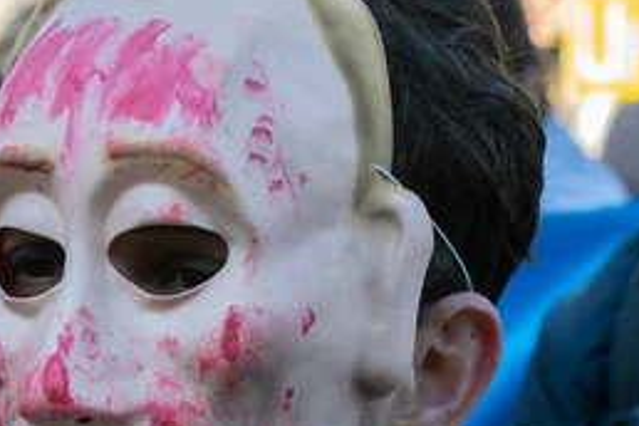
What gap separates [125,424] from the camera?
5.60ft

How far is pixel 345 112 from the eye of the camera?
5.88 feet

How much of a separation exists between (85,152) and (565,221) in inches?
99.1

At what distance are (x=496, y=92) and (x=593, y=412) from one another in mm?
1182

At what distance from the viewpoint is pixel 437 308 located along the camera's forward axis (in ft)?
6.15

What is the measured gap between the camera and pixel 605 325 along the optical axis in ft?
10.0

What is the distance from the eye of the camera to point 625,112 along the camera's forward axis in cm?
560

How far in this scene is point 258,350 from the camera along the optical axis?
5.62 feet

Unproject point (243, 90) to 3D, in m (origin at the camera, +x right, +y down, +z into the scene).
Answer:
(-0.06, -0.09, 1.76)

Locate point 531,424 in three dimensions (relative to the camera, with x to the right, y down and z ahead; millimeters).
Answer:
(272, 272, 3053)

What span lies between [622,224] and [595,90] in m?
3.21

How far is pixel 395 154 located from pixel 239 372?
0.77 ft

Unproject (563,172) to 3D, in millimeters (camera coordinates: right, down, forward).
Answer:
(446, -74, 4364)

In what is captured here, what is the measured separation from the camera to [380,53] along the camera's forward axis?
1832 mm

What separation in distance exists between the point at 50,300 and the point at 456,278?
1.11ft

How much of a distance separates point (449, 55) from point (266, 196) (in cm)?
25

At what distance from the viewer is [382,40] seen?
186cm

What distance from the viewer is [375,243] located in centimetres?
179
